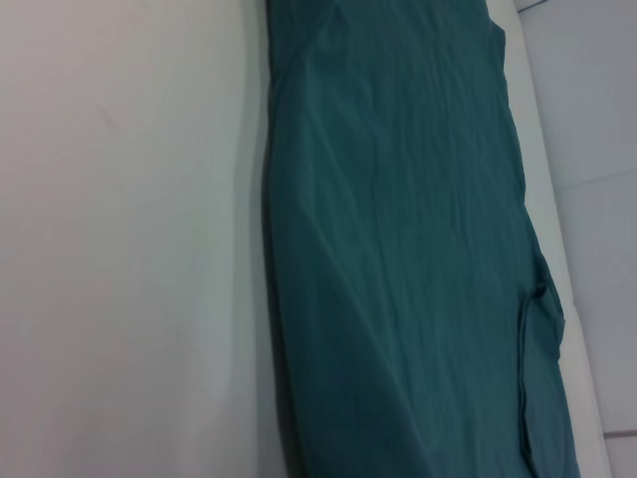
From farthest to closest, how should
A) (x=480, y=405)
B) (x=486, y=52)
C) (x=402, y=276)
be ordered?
(x=486, y=52), (x=480, y=405), (x=402, y=276)

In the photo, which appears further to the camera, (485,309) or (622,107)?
(622,107)

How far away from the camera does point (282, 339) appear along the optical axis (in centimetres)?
21.2

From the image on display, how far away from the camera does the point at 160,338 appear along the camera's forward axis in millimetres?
162

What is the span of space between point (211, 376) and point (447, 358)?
0.197 m

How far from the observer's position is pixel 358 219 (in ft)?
0.909

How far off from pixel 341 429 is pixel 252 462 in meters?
0.037

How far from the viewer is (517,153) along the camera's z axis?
689 mm

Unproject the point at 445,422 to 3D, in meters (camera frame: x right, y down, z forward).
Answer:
(0.069, 0.093, 0.315)

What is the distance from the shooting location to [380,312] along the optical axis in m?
0.276

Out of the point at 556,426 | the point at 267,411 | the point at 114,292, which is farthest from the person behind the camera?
the point at 556,426

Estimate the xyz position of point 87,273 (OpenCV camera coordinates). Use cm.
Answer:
(-5.4, 0.7, 14.7)

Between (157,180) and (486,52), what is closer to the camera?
(157,180)

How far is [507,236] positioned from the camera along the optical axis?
559 mm

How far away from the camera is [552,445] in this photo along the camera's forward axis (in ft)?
1.623

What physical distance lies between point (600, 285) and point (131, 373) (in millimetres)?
855

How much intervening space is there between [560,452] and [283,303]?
0.396 m

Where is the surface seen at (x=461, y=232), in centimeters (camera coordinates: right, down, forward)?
(10.6, -0.8, 43.2)

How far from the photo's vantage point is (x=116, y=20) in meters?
0.178

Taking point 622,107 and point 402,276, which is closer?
point 402,276

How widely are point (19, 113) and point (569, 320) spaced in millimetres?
771

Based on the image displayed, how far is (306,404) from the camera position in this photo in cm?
20.5

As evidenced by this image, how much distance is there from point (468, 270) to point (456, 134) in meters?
0.125
